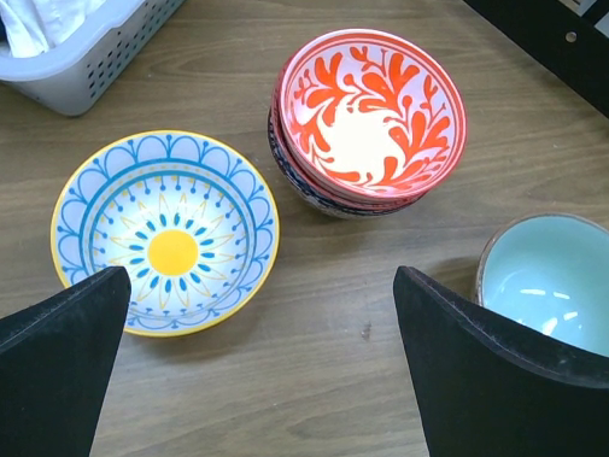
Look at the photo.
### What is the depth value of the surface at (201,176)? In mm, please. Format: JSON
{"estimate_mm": 296}

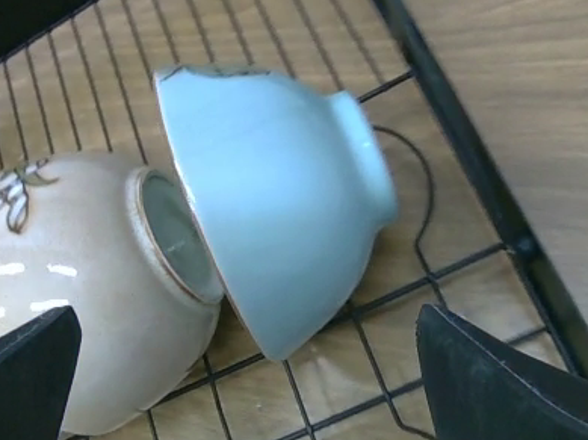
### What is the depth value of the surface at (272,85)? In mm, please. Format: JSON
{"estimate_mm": 203}

